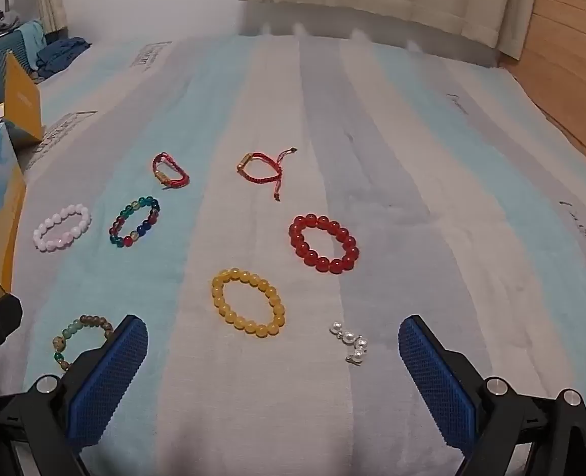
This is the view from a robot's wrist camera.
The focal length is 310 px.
Input: Which is further off, point <120, 76> or point <254, 262>? Answer in a sentence.
Output: As for point <120, 76> and point <254, 262>, the farther away is point <120, 76>.
Input: Which is further off, point <198, 138> or point <474, 12>? Answer in a sentence.
Output: As for point <198, 138> and point <474, 12>, the farther away is point <474, 12>.
Input: Which is further off, point <452, 406> or point <88, 127>? Answer in a sentence.
Output: As for point <452, 406> and point <88, 127>, the farther away is point <88, 127>.
Input: What's the depth to point <235, 200>, in inches? Answer in a sentence.
Output: From the lens, point <235, 200> is about 14.1 inches away.
Input: What distance is there between point <254, 262> and point <235, 200>, in inches? Answer in a sentence.
Output: A straight line from point <254, 262> to point <235, 200> would be 3.7 inches long.
Input: From point <198, 138>, how far is point <452, 406>, in inches? Answer in a sentence.
Output: Measured in 3D, the distance from point <198, 138> to point <452, 406> is 19.4 inches.
